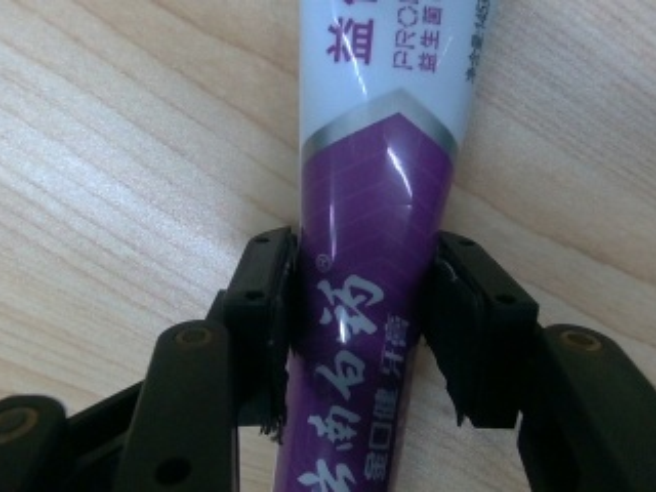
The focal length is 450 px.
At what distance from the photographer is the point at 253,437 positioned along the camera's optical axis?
123mm

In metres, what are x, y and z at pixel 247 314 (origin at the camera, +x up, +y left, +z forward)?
(-0.011, 0.013, 0.069)

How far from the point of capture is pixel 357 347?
0.086m

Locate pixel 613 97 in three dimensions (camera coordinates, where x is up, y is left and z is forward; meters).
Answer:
(0.033, -0.064, 0.101)

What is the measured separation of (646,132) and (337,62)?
3.07 inches

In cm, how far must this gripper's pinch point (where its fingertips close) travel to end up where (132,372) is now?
6.4

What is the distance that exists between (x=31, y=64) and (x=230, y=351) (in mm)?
83

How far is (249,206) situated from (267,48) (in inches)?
1.40

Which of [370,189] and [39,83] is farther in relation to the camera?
[39,83]

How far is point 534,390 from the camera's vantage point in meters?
0.070

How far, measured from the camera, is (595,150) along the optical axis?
0.104 m

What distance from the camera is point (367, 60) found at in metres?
0.079

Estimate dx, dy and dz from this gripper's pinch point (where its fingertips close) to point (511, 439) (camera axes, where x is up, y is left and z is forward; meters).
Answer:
(-0.045, -0.046, 0.012)

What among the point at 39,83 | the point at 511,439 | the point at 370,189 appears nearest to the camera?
the point at 370,189

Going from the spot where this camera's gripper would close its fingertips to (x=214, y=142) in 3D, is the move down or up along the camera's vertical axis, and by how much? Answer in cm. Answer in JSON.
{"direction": "up", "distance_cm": 3.3}

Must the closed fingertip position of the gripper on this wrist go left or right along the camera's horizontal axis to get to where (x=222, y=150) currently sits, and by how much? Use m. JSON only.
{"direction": "left", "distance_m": 0.030}

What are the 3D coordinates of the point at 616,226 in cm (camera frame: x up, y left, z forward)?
(0.5, -7.0, 10.9)

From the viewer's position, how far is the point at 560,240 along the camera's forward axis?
11.0 cm

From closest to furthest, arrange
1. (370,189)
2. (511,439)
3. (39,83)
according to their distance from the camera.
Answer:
(370,189) → (39,83) → (511,439)

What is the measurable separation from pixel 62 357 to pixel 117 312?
0.84 inches

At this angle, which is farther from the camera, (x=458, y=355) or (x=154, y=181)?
(x=154, y=181)

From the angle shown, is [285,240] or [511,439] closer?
[285,240]

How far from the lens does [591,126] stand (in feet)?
0.338

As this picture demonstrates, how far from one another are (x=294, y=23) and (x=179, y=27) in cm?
2.5

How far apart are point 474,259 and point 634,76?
6.0 centimetres

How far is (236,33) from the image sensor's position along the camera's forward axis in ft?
0.317

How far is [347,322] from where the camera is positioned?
0.277 ft
